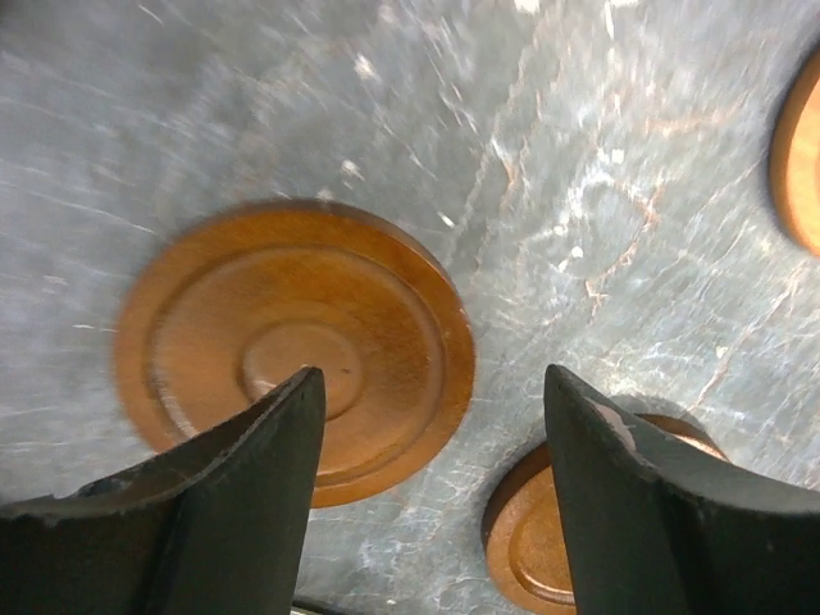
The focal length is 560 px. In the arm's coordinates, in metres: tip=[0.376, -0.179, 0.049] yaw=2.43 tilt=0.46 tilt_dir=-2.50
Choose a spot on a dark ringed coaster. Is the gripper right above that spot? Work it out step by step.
Dark ringed coaster: pixel (272, 308)
Going straight down, the gripper lands at: (424, 336)
Gap right in the image ≈ -0.045 m
Gap up in the image ≈ 0.012 m
Image right, in the arm's axes = (cos(yaw), sin(yaw)) = (cos(2.43), sin(2.43)) = (-0.757, 0.653)
Image up, in the arm's axes = (-sin(yaw), cos(yaw)) = (-0.653, -0.757)
Move = gap right * image right + gap up * image up = -0.045 * (-0.757, 0.653) + 0.012 * (-0.653, -0.757) = (0.026, -0.038) m
Goal = tip + move = (0.376, -0.179) + (0.026, -0.038) = (0.402, -0.217) m
Length of the move = sqrt(0.026^2 + (-0.038)^2) = 0.046 m
Lined up (within 0.02 m)? 0.046 >= 0.02, so no
